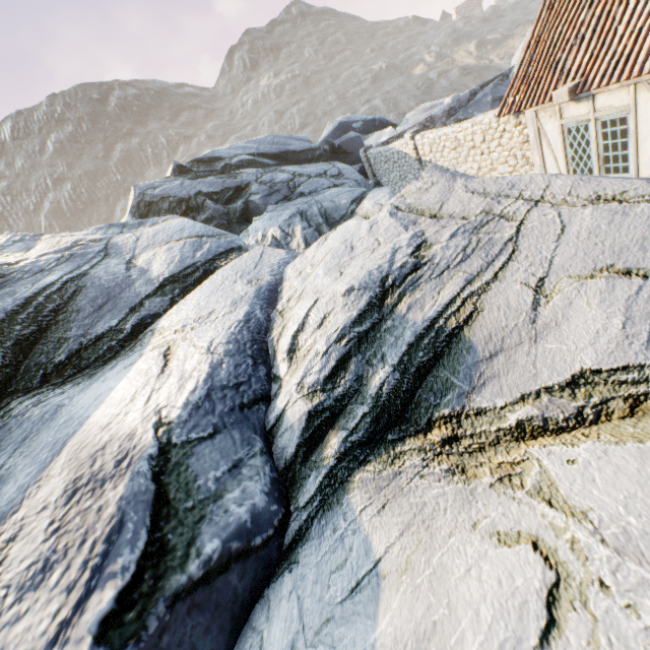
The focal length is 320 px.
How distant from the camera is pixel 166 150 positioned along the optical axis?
242 ft

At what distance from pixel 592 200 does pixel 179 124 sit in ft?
317

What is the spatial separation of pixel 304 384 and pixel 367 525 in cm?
144

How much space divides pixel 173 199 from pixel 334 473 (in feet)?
55.2

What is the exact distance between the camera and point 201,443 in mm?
3418

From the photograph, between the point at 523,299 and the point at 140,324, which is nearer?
the point at 523,299

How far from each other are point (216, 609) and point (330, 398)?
194cm

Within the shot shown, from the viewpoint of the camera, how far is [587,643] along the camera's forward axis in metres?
1.54

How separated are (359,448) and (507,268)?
7.60 feet

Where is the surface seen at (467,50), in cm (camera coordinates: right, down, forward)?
(2610, -5024, 5944)

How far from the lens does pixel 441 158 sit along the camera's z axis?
13.0m

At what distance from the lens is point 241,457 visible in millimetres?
3299

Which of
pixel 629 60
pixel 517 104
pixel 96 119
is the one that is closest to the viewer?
pixel 629 60

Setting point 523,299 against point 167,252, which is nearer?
point 523,299

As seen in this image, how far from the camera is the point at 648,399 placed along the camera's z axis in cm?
214

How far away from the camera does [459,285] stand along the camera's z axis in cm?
339

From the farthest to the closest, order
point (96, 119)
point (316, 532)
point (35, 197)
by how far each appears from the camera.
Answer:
point (96, 119) → point (35, 197) → point (316, 532)

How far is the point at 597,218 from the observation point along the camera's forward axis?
9.89 ft

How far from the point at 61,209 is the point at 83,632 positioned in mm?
88298

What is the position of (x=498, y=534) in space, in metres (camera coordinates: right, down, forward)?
(1.11, 1.34, 2.07)

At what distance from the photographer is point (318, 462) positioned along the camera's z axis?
10.4 ft

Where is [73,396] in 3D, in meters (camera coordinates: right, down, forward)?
(-4.10, 1.17, 5.30)

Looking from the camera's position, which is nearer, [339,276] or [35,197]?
[339,276]
